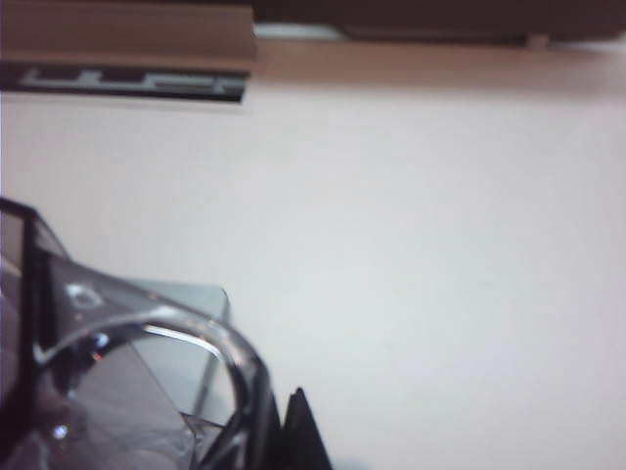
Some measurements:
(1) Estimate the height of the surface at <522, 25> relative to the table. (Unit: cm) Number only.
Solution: 3
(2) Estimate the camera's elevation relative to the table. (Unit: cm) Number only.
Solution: 25
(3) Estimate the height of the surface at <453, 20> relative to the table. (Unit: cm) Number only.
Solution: 3
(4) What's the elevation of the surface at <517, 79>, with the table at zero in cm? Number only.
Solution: 0
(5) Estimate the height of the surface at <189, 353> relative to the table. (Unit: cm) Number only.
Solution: 2
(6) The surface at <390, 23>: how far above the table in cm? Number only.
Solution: 3
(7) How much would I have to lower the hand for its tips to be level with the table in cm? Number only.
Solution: 15
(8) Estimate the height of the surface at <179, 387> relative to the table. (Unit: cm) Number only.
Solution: 2
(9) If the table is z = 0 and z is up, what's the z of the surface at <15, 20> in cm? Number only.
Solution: 3
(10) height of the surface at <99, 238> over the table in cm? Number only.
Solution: 0
